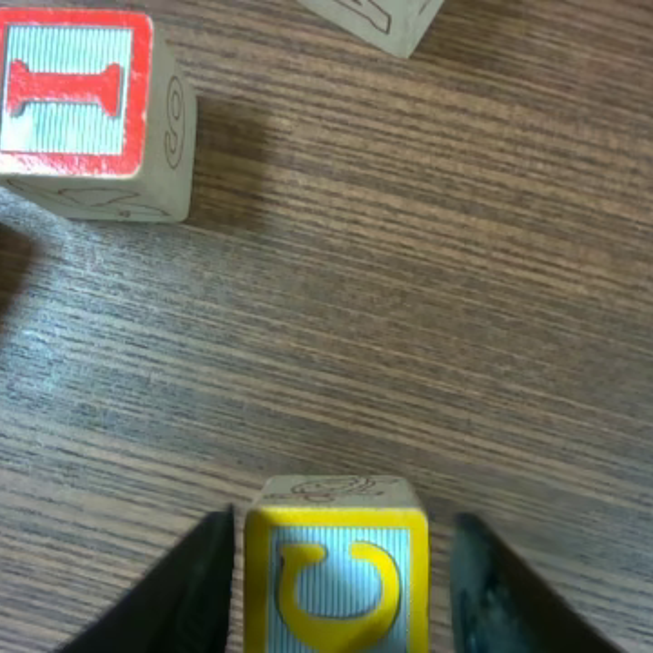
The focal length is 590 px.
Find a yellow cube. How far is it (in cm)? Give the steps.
Location: (338, 526)
Edge pixels: (245, 564), (428, 564)
Span in the image = 428 - 245 = 183 px
Physical span ≈ 2.8 cm
Depth = focal length · physical span / span in the image = 590 · 2.8 / 183 = 9.0 cm
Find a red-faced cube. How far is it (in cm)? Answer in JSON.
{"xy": [84, 142], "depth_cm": 9.8}
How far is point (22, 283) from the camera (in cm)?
12.8
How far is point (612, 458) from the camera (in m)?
0.124
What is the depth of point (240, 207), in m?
0.128
